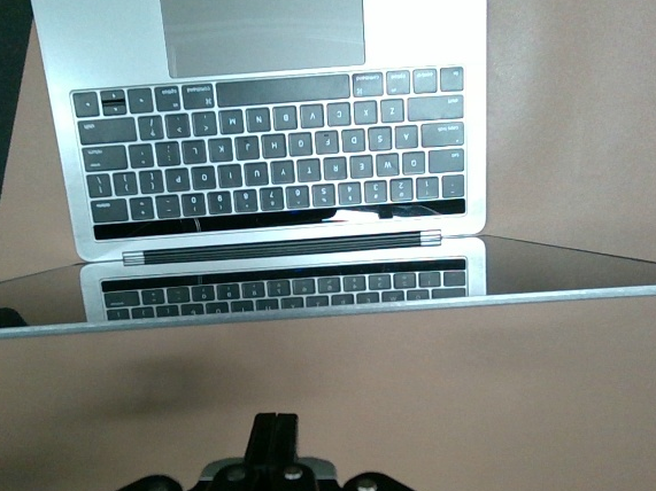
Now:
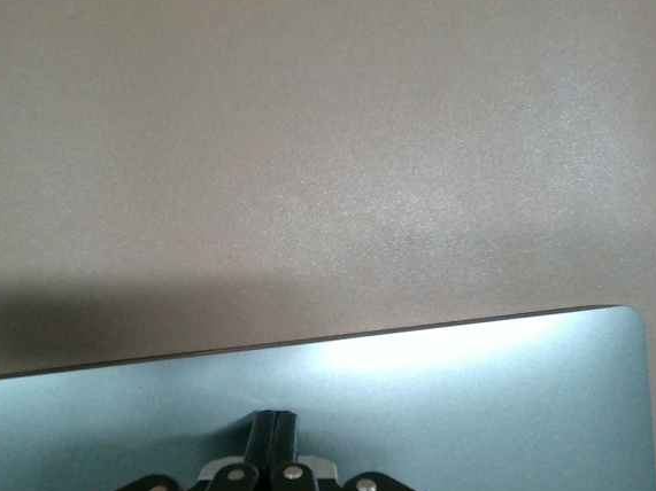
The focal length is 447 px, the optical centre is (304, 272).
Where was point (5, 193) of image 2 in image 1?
out of view
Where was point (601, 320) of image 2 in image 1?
out of view
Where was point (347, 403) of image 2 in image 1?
out of view
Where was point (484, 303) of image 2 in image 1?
out of view
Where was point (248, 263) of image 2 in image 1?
out of view
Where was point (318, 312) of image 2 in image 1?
out of view
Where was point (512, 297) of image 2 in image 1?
out of view
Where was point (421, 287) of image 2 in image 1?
out of view
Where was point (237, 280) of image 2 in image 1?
out of view
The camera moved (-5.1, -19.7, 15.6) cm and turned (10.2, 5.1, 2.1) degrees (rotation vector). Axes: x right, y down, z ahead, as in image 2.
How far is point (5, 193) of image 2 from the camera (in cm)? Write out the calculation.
In image 1: out of view, so can't triangulate
Estimated depth ≈ 15.8 cm
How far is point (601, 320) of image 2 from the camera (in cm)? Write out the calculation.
In image 1: out of view, so can't triangulate
Estimated depth ≈ 18.0 cm
